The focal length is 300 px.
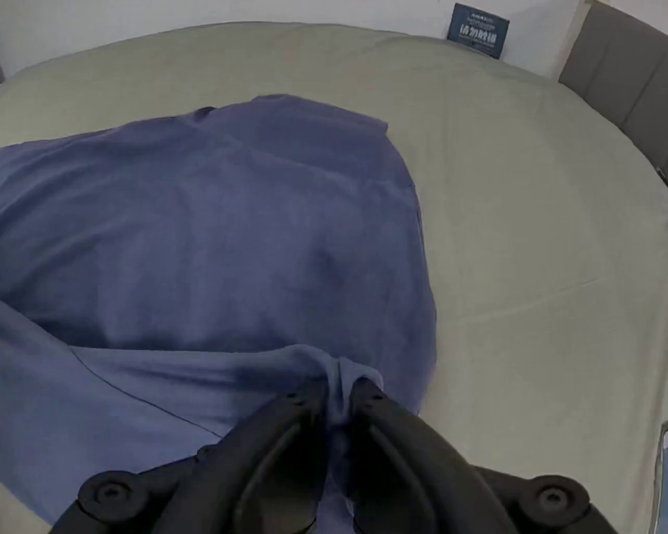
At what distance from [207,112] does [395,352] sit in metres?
0.251

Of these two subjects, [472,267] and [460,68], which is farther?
[460,68]

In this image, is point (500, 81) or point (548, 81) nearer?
point (500, 81)

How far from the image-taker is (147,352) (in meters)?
0.137

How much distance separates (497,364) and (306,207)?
159mm

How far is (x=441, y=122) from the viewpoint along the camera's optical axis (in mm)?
297

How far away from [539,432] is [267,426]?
0.170 m

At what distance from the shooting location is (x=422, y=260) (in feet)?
0.592

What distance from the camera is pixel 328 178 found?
0.201m

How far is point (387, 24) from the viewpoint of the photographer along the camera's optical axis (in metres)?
0.607

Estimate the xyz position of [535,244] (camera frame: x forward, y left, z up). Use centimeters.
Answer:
(20.9, -16.9, 1.7)

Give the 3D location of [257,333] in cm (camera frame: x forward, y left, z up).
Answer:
(15.5, 4.2, -3.6)

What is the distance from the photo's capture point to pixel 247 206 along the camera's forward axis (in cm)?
18.8

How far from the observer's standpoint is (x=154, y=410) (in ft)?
0.433

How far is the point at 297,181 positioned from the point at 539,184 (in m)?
0.248

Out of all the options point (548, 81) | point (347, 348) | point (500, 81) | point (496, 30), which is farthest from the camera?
point (496, 30)

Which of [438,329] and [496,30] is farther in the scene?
[496,30]

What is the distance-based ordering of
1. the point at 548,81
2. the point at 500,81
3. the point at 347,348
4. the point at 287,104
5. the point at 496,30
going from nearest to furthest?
the point at 347,348
the point at 287,104
the point at 500,81
the point at 548,81
the point at 496,30

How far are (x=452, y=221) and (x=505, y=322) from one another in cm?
8.7

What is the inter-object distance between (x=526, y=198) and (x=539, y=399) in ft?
0.603

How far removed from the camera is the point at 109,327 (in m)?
0.148

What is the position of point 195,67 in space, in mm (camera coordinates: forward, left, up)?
(363, 224, 312)

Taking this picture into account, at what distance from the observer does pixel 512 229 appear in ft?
0.708
